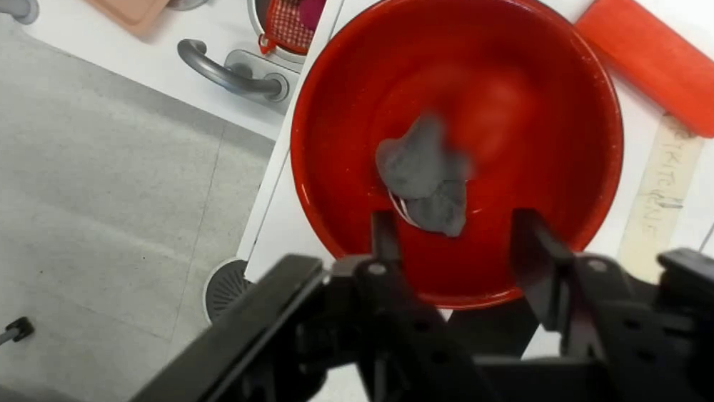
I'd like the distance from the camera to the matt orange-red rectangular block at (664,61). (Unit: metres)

Approx. 0.265 m.

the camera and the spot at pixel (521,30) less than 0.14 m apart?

No.

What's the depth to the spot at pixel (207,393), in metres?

Approx. 0.087 m.

